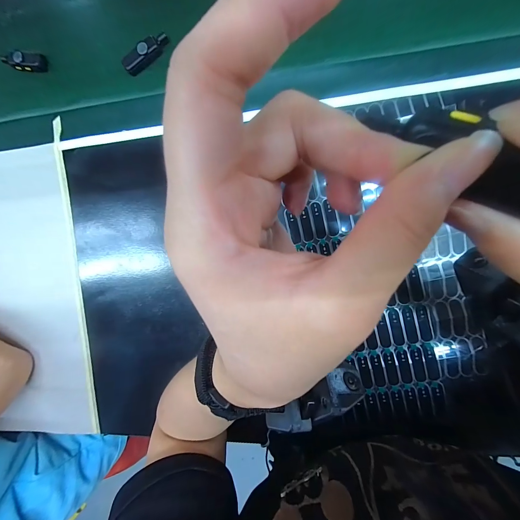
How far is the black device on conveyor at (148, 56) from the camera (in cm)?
28.3
